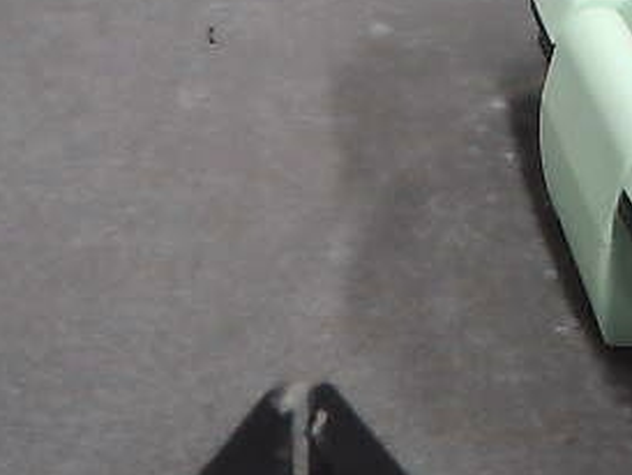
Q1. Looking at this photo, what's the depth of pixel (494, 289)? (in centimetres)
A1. 32.4

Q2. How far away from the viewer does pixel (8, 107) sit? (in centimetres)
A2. 39.4

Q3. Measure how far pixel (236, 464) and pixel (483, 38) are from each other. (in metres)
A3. 0.386

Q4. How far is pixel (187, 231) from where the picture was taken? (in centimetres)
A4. 33.8

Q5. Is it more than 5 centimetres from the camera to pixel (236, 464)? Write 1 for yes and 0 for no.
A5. 1

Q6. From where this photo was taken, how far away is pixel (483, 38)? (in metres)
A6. 0.462

